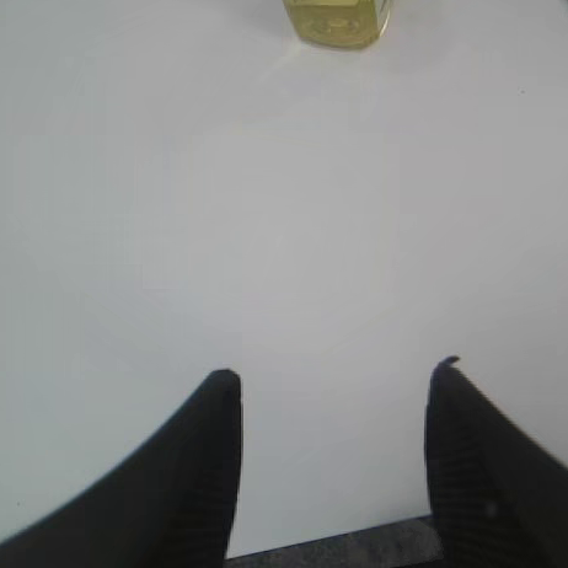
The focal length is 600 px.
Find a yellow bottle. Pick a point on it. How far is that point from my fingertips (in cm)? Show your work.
Where the fingertips would meet: at (332, 411), depth: about 12.0 cm
Yellow bottle: at (333, 11), depth: about 35.6 cm
Forward = object depth - fingertip depth = 35.6 - 12.0 = 23.6 cm
Right of the fingertips: about 0.5 cm
Down from the fingertips: about -17.3 cm
Distance = sqrt(forward^2 + right^2 + down^2) = sqrt(23.6^2 + 0.5^2 + (-17.3)^2) = 29.3 cm
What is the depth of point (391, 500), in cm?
34.1
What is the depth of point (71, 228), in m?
0.40
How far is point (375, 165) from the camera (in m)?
0.37
